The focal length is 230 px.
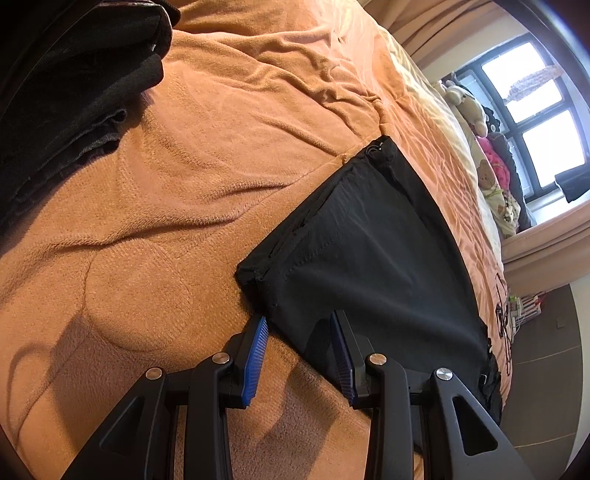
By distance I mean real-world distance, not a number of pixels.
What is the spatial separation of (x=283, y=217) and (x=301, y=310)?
0.060 metres

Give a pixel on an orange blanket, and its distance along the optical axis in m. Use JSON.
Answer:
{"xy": [184, 184], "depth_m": 0.108}

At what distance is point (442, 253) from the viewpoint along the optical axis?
9.75 inches

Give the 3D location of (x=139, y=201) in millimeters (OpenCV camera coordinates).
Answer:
(-76, -27, 90)

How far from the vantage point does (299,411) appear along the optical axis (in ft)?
0.346

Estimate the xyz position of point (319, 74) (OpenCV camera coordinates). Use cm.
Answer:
(2.8, -22.2, 21.1)

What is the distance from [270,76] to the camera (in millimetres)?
179

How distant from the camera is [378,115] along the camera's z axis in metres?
0.277

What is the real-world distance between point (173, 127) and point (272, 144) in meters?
0.078

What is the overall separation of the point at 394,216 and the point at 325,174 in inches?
3.30

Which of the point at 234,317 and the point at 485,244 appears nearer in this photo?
the point at 234,317

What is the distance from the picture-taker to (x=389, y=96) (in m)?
0.427

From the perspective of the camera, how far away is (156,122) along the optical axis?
0.099m

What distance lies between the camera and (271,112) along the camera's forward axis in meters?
0.176

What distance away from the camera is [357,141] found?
9.29 inches

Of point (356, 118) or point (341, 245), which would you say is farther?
point (356, 118)

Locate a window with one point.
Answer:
(535, 110)

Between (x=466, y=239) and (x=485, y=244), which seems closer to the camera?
(x=466, y=239)

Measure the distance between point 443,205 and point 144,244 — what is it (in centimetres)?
39.3
